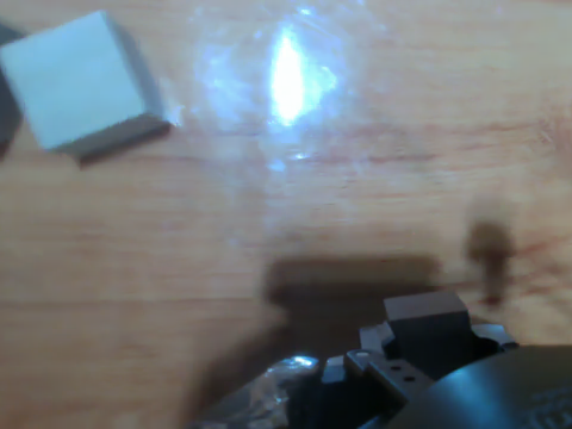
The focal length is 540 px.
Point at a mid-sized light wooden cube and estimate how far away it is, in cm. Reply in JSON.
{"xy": [75, 70], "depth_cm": 24.5}
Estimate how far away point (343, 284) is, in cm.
30.8
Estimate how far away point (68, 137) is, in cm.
24.8
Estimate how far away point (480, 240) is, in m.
0.310
